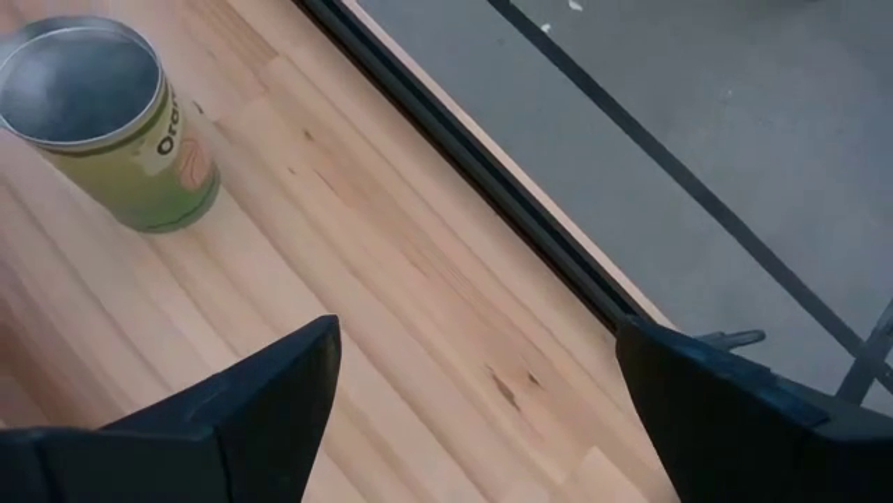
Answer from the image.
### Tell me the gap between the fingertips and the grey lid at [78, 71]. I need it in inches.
8.5 inches.

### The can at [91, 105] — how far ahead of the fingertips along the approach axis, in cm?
11.1 centimetres.

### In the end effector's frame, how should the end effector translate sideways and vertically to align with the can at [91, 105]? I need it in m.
Left: 0.165 metres, then up: 0.048 metres.

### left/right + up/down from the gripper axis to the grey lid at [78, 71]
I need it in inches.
Left: 6.8 inches, then up: 2.4 inches.

